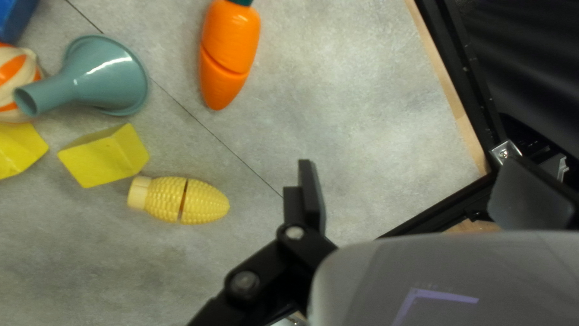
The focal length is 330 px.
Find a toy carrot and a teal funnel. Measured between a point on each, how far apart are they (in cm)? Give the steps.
Toy carrot: at (230, 36), depth ≈ 18.6 cm
Teal funnel: at (101, 81), depth ≈ 19.7 cm
Offset in the image plane ≈ 8.3 cm
Depth offset = 19.7 - 18.6 = 1.1 cm
Distance = sqrt(offset in the image plane^2 + depth offset^2) = sqrt(8.3^2 + 1.1^2) = 8.4 cm
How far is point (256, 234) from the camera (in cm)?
32.5
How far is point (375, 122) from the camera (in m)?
0.27
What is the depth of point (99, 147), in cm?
21.3
